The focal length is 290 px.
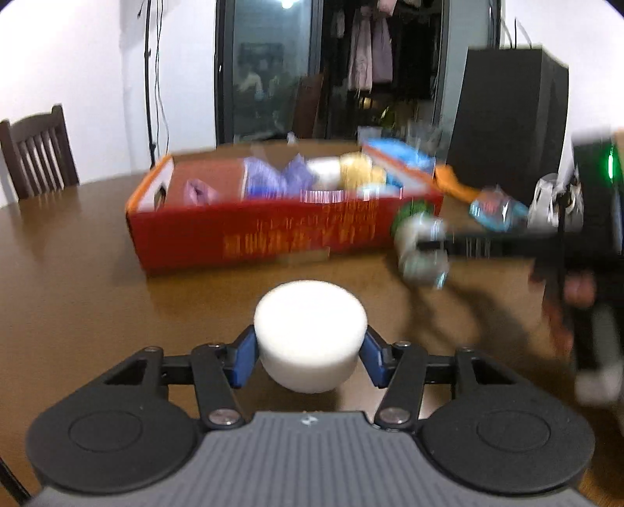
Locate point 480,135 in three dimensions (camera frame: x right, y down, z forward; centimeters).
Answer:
(35.1, -25.9, 49.0)

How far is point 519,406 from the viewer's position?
52 mm

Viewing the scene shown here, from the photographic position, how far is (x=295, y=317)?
12.8 cm

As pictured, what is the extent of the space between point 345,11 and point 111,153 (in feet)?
8.501

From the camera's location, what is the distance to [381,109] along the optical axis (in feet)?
10.814

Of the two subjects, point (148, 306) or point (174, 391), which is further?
point (148, 306)

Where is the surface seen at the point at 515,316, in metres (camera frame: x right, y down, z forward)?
(0.198, 0.054, 0.227)

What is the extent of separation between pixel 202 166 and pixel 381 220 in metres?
0.221

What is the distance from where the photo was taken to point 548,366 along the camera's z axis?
0.175m

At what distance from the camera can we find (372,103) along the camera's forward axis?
3.214 metres

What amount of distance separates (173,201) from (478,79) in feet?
2.056

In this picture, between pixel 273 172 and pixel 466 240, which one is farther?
pixel 273 172

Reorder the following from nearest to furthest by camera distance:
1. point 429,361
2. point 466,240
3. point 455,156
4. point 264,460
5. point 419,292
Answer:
1. point 264,460
2. point 429,361
3. point 466,240
4. point 419,292
5. point 455,156

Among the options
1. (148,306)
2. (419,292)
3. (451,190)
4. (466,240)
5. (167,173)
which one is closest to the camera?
(466,240)

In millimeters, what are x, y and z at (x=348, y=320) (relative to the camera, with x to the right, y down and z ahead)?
(17, 27, 127)

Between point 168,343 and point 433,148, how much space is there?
0.618 m

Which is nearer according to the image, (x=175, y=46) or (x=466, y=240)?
(x=466, y=240)

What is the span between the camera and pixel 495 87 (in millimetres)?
413

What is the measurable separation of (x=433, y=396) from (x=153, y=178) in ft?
1.149

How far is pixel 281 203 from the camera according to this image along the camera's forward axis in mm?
251

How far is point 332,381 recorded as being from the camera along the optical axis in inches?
4.78

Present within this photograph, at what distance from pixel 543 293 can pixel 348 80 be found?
3.233 m

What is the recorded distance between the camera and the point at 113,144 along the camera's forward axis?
1274 mm
